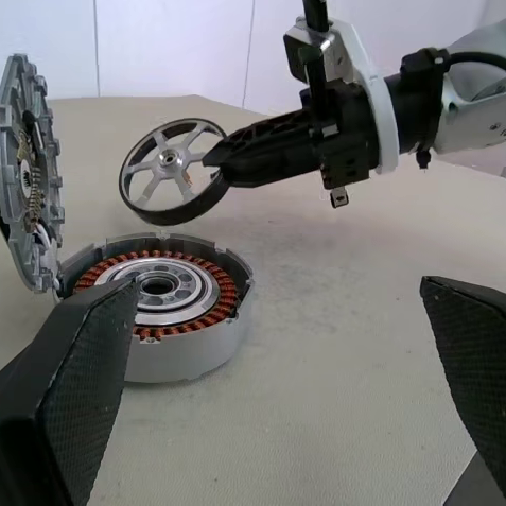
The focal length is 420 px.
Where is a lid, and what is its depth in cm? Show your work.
Location: (25, 147)
Edges: (17, 54), (32, 289)
Span in the image = √((32 − 17)² + (289 − 54)²) = 235 px
Real span ≈ 8.2 cm
Distance = focal length × real span / span in the image = 420 × 8.2 / 235 = 14.7 cm
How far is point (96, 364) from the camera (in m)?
0.075
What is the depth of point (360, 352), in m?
0.220
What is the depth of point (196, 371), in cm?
18.5
